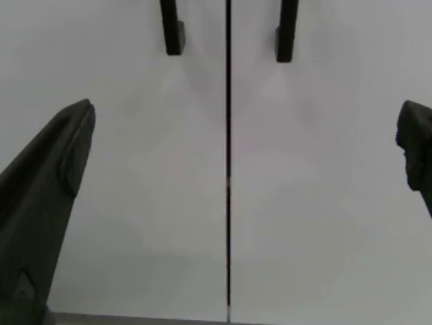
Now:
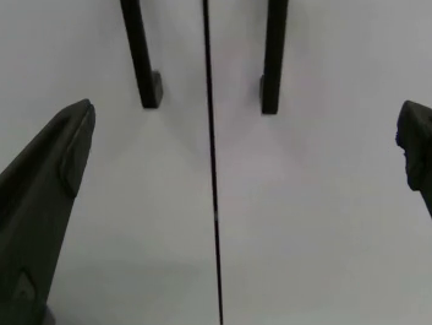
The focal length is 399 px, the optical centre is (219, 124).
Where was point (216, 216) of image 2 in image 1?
[228, 173]
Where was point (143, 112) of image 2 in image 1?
[167, 58]
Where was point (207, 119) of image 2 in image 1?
[225, 70]
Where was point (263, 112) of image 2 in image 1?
[279, 61]
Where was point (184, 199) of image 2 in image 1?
[199, 154]
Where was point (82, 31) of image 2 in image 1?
out of view
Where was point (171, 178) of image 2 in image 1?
[188, 131]
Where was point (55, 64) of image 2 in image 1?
[86, 14]
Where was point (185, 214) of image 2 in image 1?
[199, 170]
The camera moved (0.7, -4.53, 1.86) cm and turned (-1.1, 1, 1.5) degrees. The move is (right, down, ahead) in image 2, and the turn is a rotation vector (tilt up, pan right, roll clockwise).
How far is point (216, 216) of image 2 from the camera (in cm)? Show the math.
Same point in image 1: (228, 173)
Lens distortion: small
With the camera's turn undone = (228, 173) rotated by (1.1, -1, -1.5) degrees = (222, 165)
Parallax in y = 165 - 216 = -51 px
Pixels from centre = 165 - 124 = 41 px
Depth = (focal length * move down - pixels from centre * move ahead) / parallax = (399 * (-4.53) - 41 * 1.86) / (-51) = (-1807.47 - 76.26) / (-51) = -1883.73 / (-51) = 36.9 cm
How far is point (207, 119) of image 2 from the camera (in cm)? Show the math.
Same point in image 1: (225, 70)
Lens distortion: small
With the camera's turn undone = (225, 70) rotated by (1.1, -1, -1.5) degrees = (217, 62)
Parallax in y = 62 - 119 = -57 px
Pixels from centre = 62 - 124 = -62 px
Depth = (focal length * move down - pixels from centre * move ahead) / parallax = (399 * (-4.53) - (-62) * 1.86) / (-57) = (-1807.47 - (-115.32)) / (-57) = -1692.15 / (-57) = 29.7 cm
